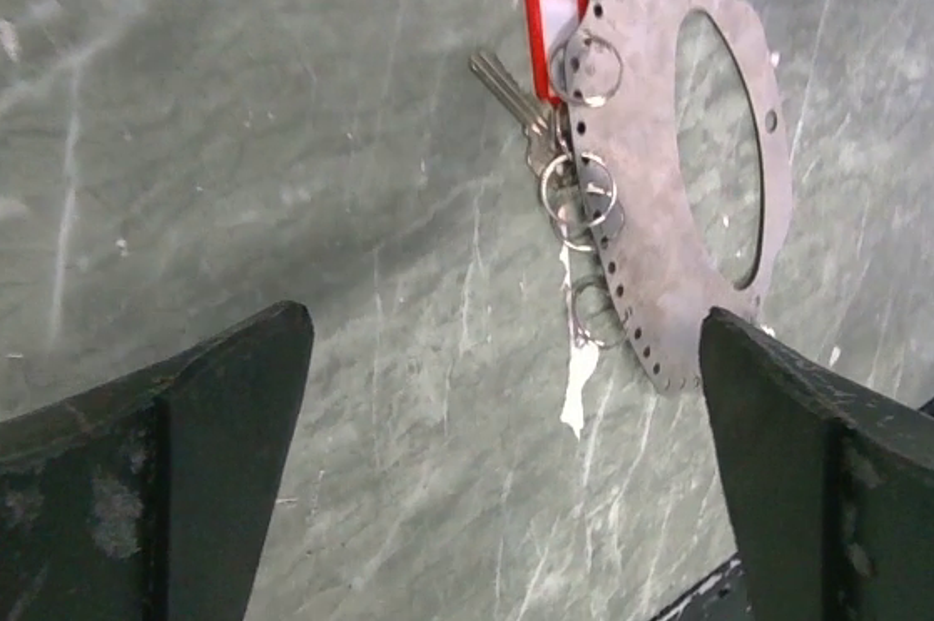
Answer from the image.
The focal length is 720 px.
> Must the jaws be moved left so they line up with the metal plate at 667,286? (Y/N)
N
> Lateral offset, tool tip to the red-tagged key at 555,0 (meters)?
right 0.012 m
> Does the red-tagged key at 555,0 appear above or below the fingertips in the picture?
above
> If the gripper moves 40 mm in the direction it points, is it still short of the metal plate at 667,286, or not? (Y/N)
Y
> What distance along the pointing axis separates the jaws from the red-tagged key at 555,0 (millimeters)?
roughly 109 mm
